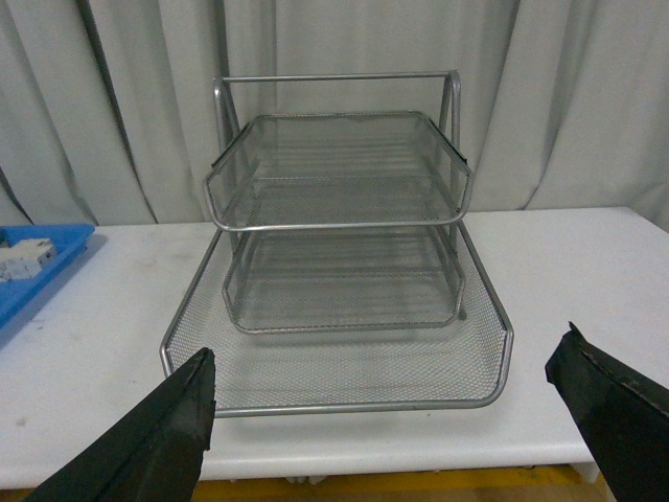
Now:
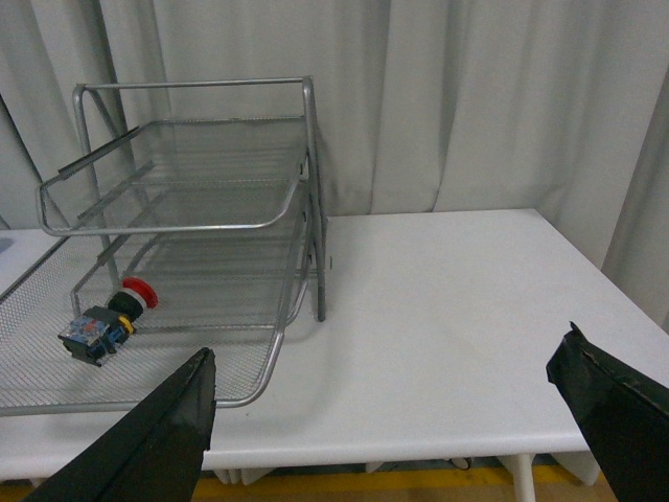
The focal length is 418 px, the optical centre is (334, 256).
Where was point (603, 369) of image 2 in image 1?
on the gripper
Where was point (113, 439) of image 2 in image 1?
on the gripper
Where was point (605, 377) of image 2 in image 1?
on the gripper
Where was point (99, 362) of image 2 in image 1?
moved
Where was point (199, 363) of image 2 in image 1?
on the gripper
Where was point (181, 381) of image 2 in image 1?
on the gripper
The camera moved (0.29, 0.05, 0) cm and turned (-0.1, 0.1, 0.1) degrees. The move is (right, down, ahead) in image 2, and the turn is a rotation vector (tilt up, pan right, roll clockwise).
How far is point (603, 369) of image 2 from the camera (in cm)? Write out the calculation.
In image 1: it moves with the camera, so can't triangulate
Depth ≈ 8.2 cm
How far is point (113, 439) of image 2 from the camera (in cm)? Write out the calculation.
In image 1: it moves with the camera, so can't triangulate
Depth ≈ 7.0 cm
